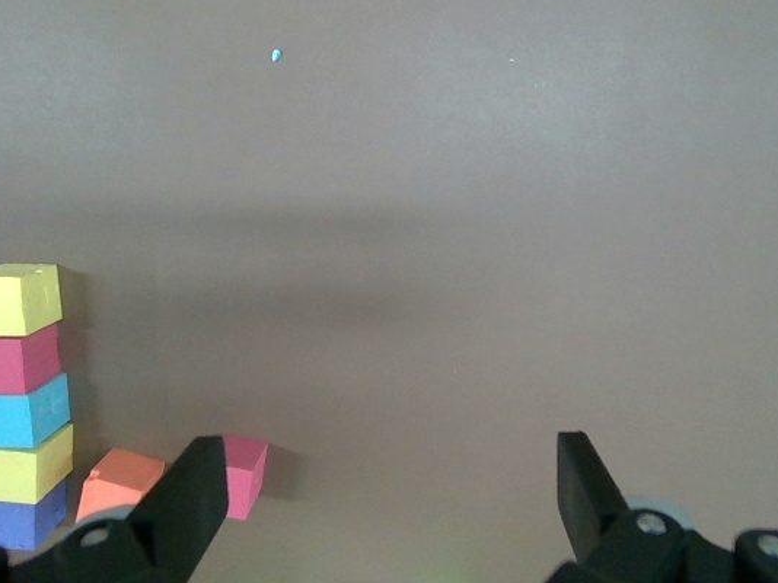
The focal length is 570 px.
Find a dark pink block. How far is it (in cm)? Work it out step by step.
Location: (5, 365)
Opposite edges: (10, 338), (18, 394)
Size in the image = sqrt((18 - 10)**2 + (394 - 338)**2) = 57 px
Real size ~ 6.0 cm
Distance = focal length * real size / size in the image = 570 * 6.0 / 57 = 60.0 cm
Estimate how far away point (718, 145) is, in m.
0.59
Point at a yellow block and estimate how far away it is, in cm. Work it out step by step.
Location: (13, 474)
Opposite edges: (23, 449), (37, 500)
Size in the image = sqrt((37 - 23)**2 + (500 - 449)**2) = 53 px
Real size ~ 5.8 cm
Distance = focal length * real size / size in the image = 570 * 5.8 / 53 = 62.4 cm
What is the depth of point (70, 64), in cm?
58.5
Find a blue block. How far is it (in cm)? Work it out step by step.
Location: (10, 421)
Opposite edges: (18, 396), (31, 448)
Size in the image = sqrt((31 - 18)**2 + (448 - 396)**2) = 54 px
Real size ~ 5.8 cm
Distance = focal length * real size / size in the image = 570 * 5.8 / 54 = 61.2 cm
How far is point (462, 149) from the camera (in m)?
0.60
